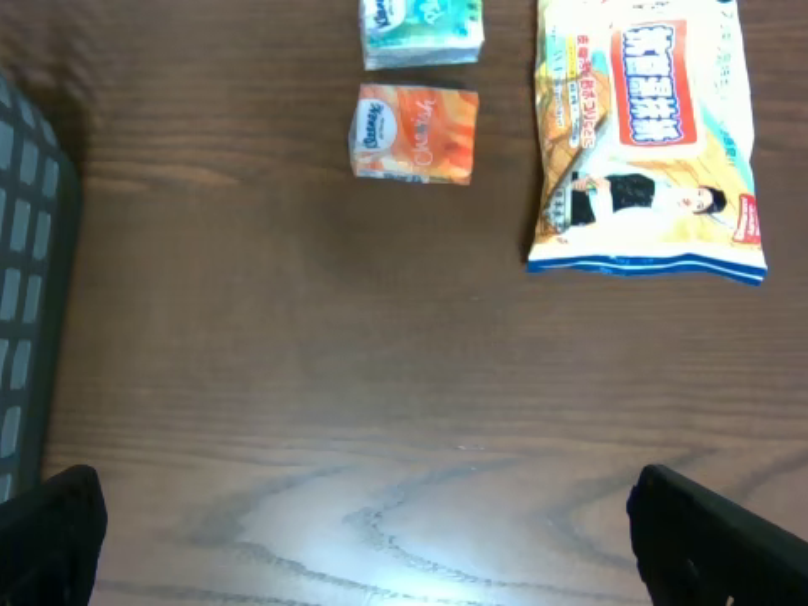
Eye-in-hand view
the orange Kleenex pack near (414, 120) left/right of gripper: right
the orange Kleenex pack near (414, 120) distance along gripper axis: 11 inches
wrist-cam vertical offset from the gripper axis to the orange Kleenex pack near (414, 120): up: 1 inch
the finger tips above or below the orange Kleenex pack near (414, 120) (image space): below
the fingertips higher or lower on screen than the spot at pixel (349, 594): higher
